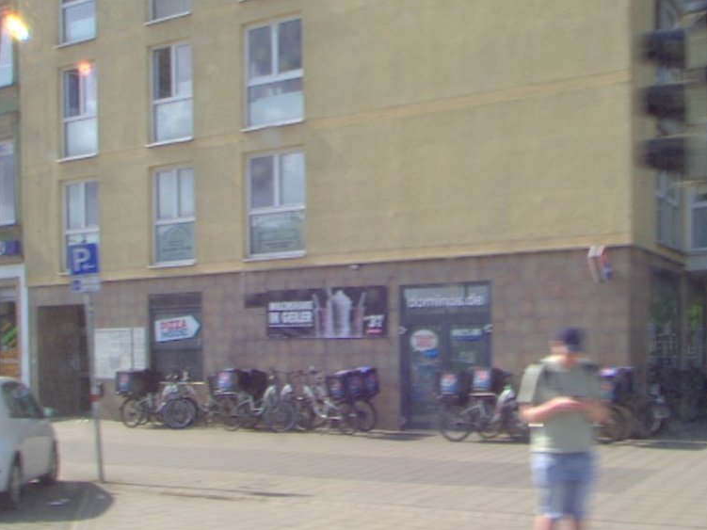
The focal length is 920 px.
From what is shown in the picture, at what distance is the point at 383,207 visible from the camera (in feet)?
61.2

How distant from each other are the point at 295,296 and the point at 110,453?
5284mm

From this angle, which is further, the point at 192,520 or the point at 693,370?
the point at 693,370

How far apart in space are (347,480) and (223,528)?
11.7ft

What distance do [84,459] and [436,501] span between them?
24.7 ft

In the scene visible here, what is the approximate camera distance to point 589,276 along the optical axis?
16410mm

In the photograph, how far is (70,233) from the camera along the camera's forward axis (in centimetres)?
2350

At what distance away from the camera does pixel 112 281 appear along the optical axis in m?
22.4

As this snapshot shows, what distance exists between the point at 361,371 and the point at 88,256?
814cm

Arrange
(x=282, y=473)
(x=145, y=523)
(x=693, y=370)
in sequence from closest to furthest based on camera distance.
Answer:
1. (x=145, y=523)
2. (x=282, y=473)
3. (x=693, y=370)

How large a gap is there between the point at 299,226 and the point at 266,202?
118cm

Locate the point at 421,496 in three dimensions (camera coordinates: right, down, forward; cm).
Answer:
(81, 266, 1084)

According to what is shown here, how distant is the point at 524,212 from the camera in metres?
17.1

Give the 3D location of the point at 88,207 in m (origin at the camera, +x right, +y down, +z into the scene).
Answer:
(-6.44, -1.30, 22.98)

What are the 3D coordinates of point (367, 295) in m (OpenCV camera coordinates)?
(0.28, 0.60, 18.80)

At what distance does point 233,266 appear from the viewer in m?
20.5

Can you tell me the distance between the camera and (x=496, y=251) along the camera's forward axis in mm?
17300

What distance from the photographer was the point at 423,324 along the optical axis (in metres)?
18.1

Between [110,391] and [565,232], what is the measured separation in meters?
10.7

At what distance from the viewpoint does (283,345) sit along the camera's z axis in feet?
65.0

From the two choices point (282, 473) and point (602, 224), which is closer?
point (282, 473)

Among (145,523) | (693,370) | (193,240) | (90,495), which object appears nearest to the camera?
(145,523)

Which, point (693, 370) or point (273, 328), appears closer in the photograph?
point (273, 328)
